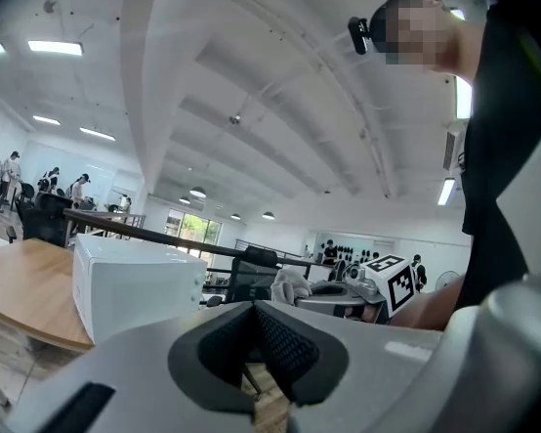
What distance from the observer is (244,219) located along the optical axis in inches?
237.79

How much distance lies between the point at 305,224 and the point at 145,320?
5.823 meters

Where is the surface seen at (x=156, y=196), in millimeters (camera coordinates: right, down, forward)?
(-4536, -861, 4953)

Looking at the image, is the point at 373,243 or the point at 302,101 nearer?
the point at 302,101

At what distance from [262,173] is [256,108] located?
274.2 cm

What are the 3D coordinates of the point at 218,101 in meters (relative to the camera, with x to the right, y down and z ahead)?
(-1.056, -2.510, 2.646)

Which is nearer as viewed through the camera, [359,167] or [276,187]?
[359,167]

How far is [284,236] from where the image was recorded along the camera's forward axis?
5.919 m

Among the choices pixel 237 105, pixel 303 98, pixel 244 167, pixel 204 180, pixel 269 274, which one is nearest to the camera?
pixel 269 274

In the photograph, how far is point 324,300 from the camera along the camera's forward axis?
0.190 meters

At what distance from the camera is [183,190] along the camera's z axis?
212.25 inches

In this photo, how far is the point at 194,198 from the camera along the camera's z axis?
5.491 m

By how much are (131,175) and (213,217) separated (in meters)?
3.416

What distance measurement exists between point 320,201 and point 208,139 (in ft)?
14.991

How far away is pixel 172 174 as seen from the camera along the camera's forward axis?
533.7cm

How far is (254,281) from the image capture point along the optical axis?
1.389 meters

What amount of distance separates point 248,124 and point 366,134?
2.509 m

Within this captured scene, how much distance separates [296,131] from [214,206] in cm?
420.5

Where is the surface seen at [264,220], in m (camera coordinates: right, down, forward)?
(-0.263, 0.164, 6.180)

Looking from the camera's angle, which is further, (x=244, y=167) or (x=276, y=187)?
(x=276, y=187)

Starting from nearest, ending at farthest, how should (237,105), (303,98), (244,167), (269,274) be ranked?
(269,274) < (303,98) < (237,105) < (244,167)

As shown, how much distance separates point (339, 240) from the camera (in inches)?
232.37

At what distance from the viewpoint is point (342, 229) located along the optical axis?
5.219 metres
